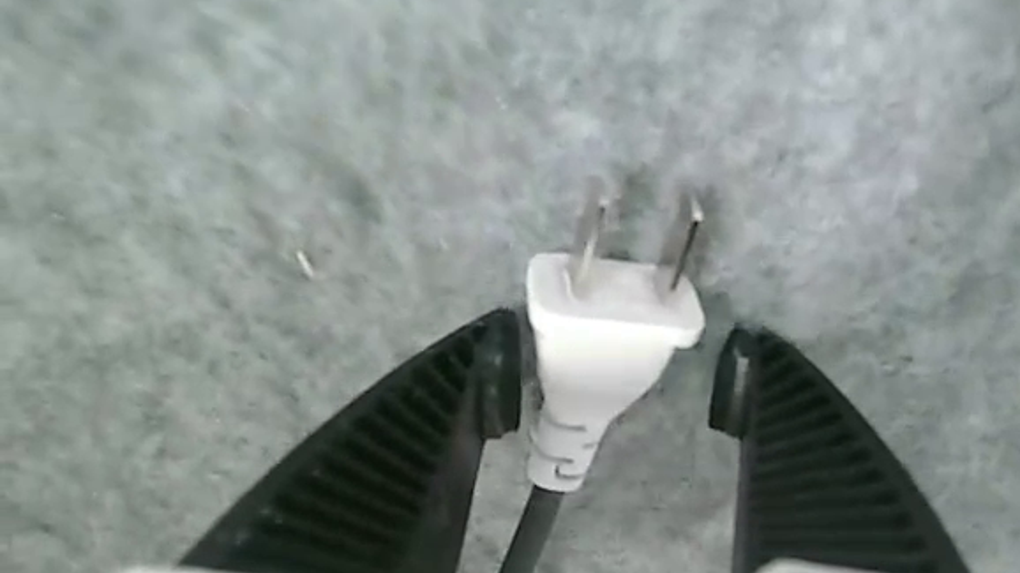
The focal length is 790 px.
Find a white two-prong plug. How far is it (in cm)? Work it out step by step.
Pixel: (609, 319)
Edges: (536, 338), (700, 336)
Apparent size = sqrt((700 - 536)^2 + (338 - 336)^2) = 164 px
True size ≈ 2.3 cm
Depth = focal length * true size / apparent size = 790 * 2.3 / 164 = 11.1 cm
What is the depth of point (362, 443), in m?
0.10
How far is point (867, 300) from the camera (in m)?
0.12
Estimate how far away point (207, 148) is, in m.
0.11
